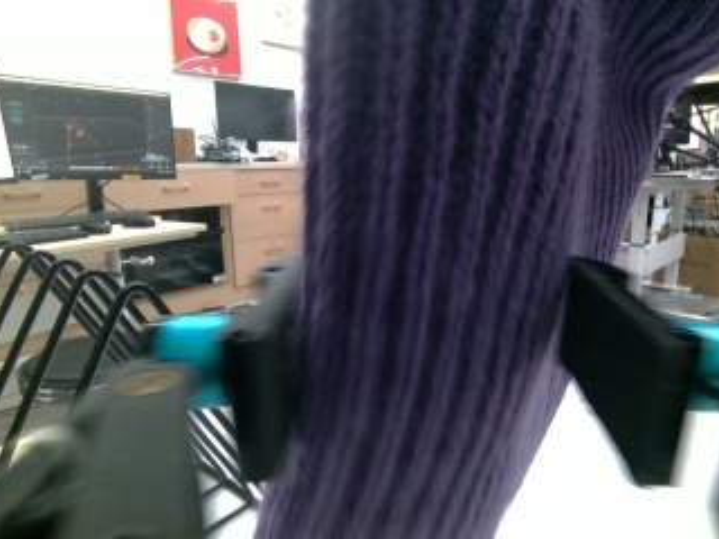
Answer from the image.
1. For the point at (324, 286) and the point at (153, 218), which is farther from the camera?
Probably the point at (153, 218).
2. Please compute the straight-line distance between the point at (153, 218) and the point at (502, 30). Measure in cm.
Best guess: 192.3 cm.
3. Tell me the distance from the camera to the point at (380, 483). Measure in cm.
I'd say 8.5 cm.
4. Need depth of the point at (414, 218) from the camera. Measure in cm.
8.7 cm.
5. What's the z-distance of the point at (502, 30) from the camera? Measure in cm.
It's about 7.3 cm away.
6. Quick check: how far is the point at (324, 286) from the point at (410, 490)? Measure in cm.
Estimated: 4.5 cm.
